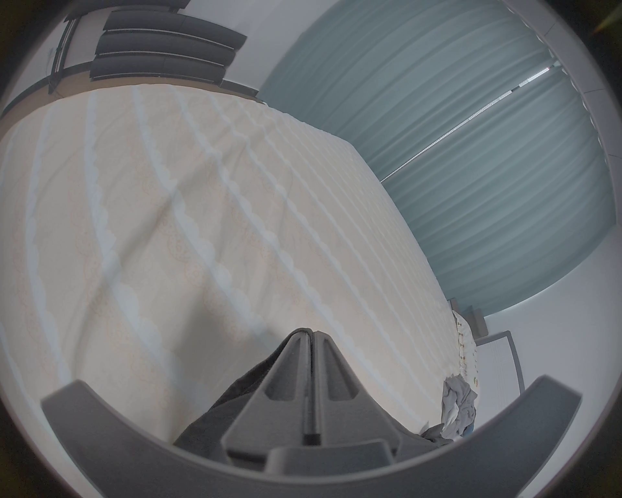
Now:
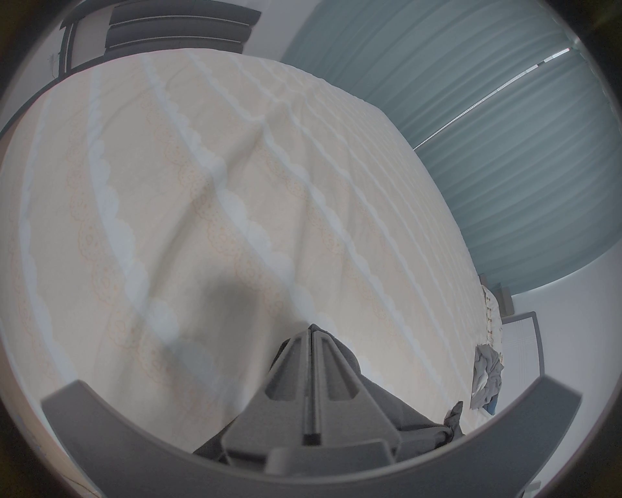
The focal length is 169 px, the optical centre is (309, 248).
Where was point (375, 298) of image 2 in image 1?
hidden
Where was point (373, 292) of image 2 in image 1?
hidden
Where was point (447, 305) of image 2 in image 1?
[401, 356]
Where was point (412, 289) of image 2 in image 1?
[348, 356]
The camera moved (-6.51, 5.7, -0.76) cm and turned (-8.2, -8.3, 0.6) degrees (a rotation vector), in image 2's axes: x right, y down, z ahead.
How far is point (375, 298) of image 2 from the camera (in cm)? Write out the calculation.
Match in image 1: hidden, so can't triangulate
Depth ~ 16.6 cm
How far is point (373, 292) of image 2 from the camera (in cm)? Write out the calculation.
Match in image 1: hidden, so can't triangulate
Depth ~ 16.7 cm
